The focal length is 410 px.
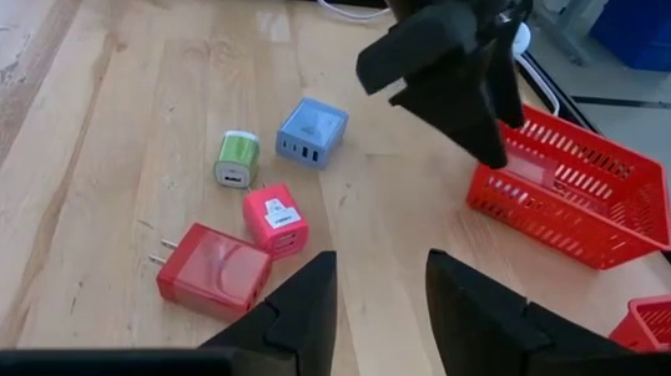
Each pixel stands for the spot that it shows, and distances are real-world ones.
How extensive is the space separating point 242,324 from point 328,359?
0.094 ft

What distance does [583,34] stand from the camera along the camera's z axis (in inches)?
110.11

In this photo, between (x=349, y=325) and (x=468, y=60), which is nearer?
(x=468, y=60)

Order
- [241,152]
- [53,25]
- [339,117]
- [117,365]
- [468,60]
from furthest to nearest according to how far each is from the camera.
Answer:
[53,25]
[339,117]
[241,152]
[468,60]
[117,365]

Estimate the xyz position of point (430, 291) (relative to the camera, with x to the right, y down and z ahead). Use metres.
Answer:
(0.023, 0.025, 0.097)

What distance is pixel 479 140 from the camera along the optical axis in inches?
9.23

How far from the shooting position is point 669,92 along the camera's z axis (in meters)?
2.469

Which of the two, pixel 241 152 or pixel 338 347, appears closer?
pixel 338 347

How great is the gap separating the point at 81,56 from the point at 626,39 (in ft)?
10.326

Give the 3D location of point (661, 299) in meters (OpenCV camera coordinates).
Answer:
(0.199, 0.068, 0.239)

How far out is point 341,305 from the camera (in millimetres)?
262

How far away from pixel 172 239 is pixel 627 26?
3199 millimetres

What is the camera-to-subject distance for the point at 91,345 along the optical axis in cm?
22.0

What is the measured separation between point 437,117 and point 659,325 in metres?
0.205

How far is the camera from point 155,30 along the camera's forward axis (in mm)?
433

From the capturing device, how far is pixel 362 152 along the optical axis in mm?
365

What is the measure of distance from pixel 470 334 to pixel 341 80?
0.388 meters

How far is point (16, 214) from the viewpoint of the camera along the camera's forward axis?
0.866ft

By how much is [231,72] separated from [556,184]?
1.116 feet

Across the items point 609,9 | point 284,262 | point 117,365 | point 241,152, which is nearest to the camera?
point 117,365

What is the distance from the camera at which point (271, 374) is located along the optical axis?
0.149ft

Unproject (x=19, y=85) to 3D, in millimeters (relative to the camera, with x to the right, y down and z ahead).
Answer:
(-268, -87, 343)

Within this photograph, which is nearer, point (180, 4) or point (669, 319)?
point (669, 319)
